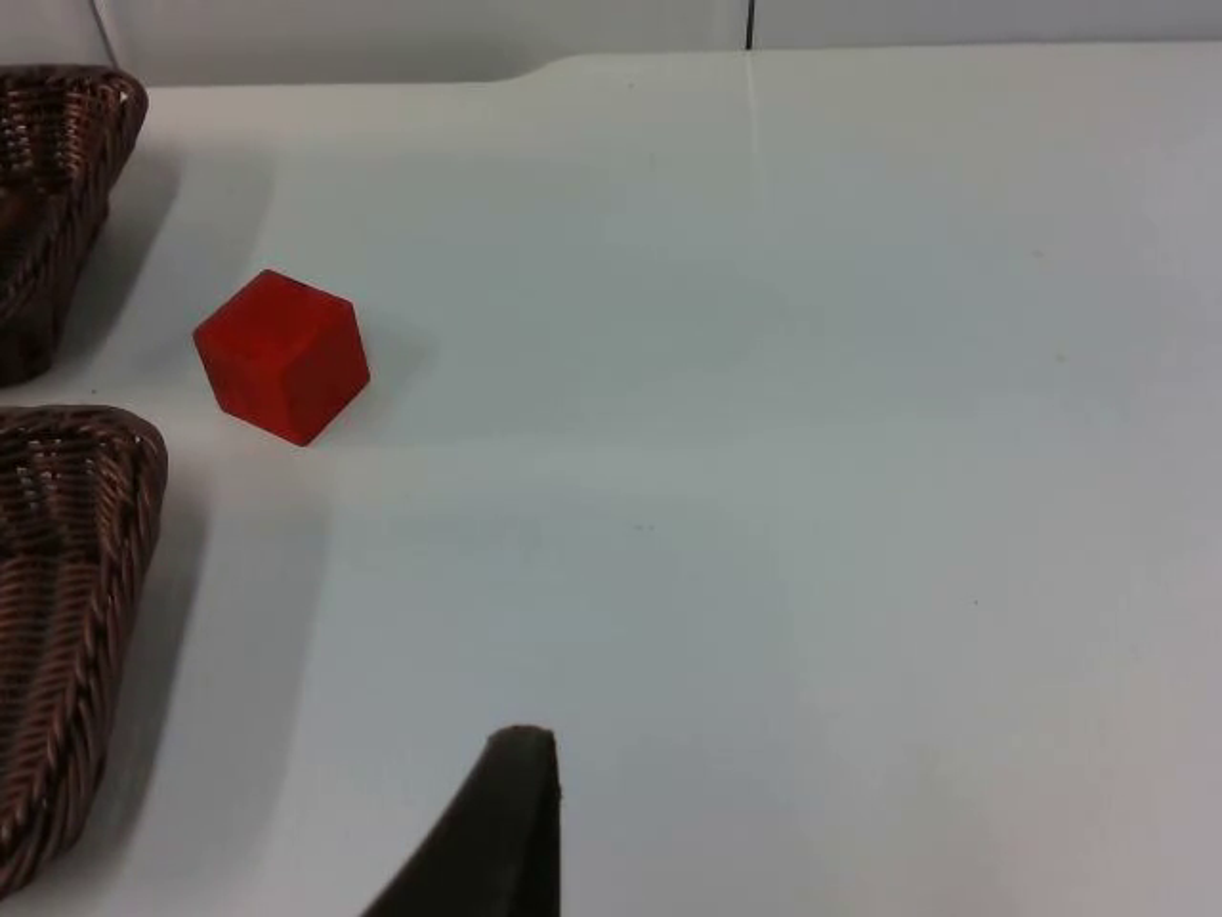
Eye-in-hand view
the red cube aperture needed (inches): 3.0
